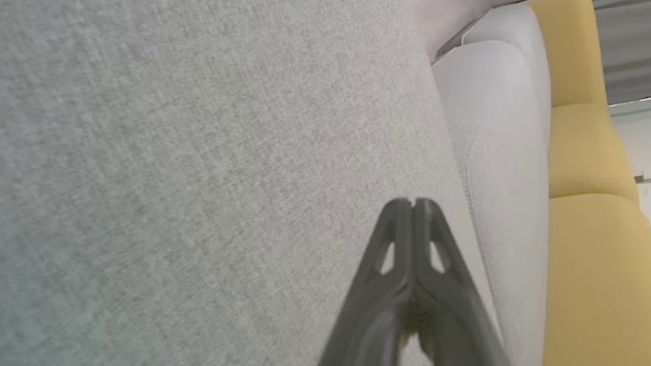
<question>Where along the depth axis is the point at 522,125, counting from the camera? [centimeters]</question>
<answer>100.8 centimeters.</answer>
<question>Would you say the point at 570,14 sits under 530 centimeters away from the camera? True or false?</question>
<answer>True.</answer>
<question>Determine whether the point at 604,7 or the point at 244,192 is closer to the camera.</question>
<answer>The point at 244,192.</answer>
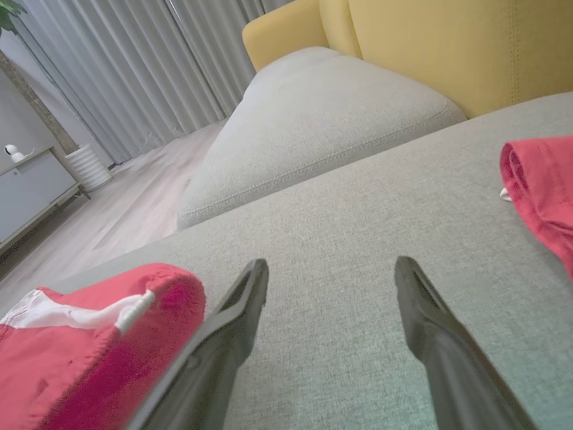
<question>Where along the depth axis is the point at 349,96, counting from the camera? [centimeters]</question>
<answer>65.4 centimeters.</answer>
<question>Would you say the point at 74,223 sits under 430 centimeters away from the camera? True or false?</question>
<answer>True.</answer>
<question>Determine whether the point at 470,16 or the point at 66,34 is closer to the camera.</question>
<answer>The point at 470,16.</answer>
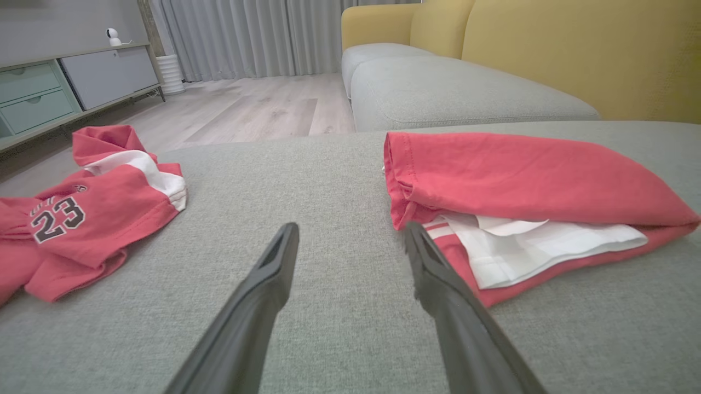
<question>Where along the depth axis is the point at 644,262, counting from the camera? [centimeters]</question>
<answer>17.4 centimeters.</answer>
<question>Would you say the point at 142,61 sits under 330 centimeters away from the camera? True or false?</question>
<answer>True.</answer>
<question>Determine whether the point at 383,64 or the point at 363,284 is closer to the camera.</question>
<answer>The point at 363,284.</answer>
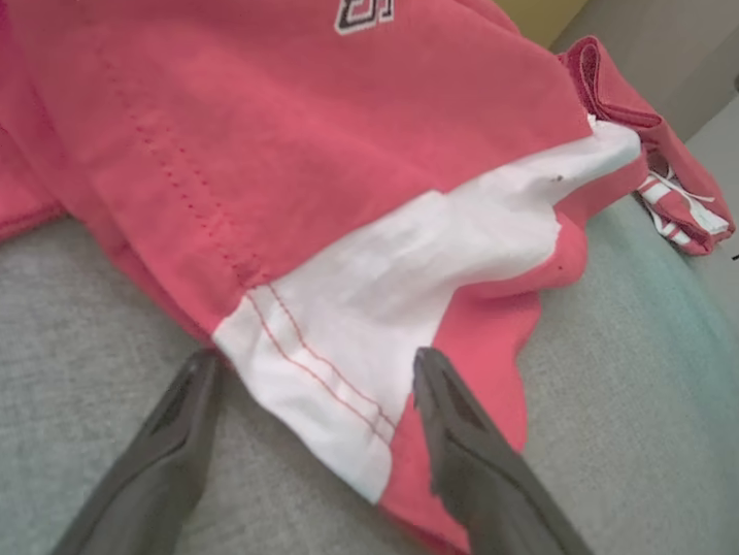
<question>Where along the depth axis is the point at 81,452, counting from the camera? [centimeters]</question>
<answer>7.5 centimeters.</answer>
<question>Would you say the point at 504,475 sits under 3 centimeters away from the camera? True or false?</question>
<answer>False.</answer>
